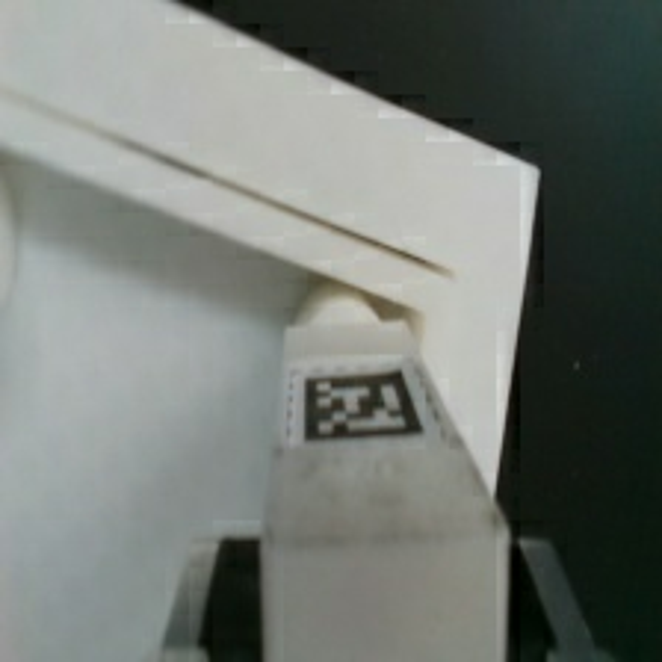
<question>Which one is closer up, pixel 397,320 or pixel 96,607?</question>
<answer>Pixel 397,320.</answer>
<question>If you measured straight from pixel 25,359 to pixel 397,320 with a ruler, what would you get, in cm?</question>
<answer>11.4cm.</answer>
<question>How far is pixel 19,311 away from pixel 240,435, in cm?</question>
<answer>7.0cm.</answer>
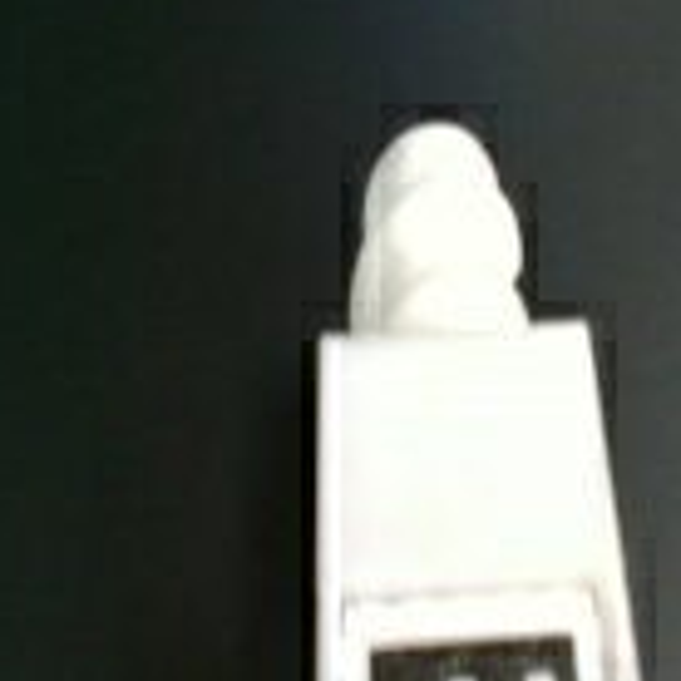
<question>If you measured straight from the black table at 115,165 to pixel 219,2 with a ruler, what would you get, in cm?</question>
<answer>3.1cm.</answer>
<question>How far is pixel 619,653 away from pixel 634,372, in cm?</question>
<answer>7.1cm.</answer>
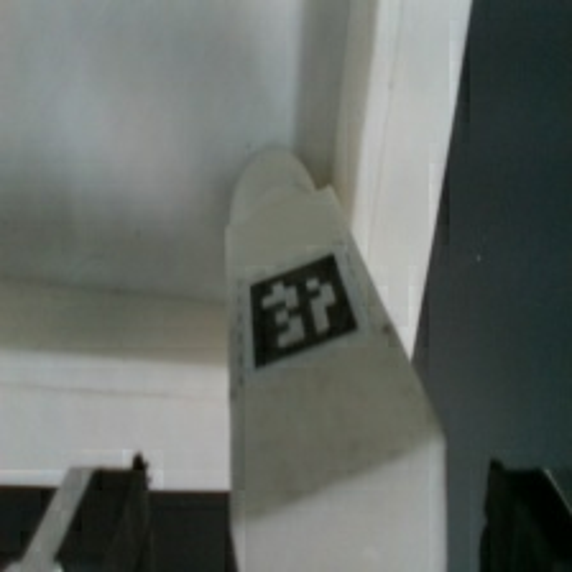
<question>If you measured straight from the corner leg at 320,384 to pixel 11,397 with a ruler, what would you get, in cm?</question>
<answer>10.0cm.</answer>
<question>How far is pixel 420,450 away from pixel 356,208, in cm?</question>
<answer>6.8cm.</answer>
